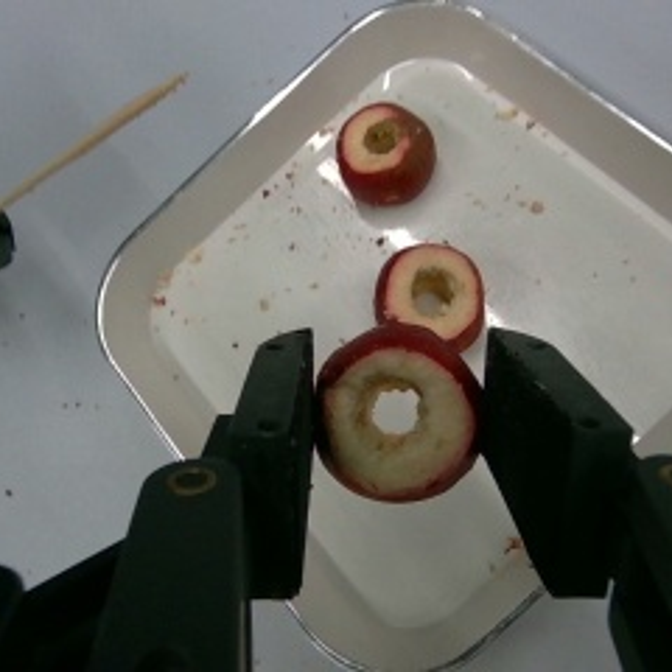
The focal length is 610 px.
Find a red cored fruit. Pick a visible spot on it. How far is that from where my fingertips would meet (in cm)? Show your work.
Where the fingertips would meet: pixel (393, 382), depth: about 11.2 cm
Red cored fruit: pixel (399, 466), depth: about 8.4 cm
Ahead = object depth - fingertip depth = 8.4 - 11.2 = -2.8 cm
Right of the fingertips: about -0.2 cm
Down from the fingertips: about 1.0 cm
Total distance = sqrt(ahead^2 + right^2 + down^2) = sqrt((-2.8)^2 + (-0.2)^2 + 1.0^2) = 3.0 cm
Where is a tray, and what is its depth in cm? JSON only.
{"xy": [642, 267], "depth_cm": 16.3}
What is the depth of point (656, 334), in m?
0.158
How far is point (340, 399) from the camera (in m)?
0.086
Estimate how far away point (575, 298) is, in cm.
16.5
